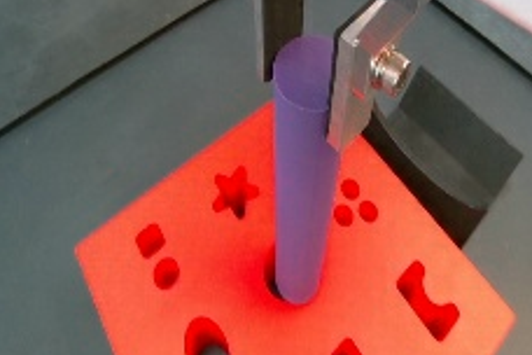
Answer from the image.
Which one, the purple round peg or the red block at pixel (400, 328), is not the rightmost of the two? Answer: The purple round peg
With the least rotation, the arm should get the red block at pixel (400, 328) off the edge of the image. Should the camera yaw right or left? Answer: Left
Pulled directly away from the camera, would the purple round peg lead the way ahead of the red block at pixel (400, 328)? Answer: No
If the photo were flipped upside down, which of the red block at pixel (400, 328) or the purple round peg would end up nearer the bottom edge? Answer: The purple round peg
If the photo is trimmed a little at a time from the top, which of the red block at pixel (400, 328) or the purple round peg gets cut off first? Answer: The purple round peg
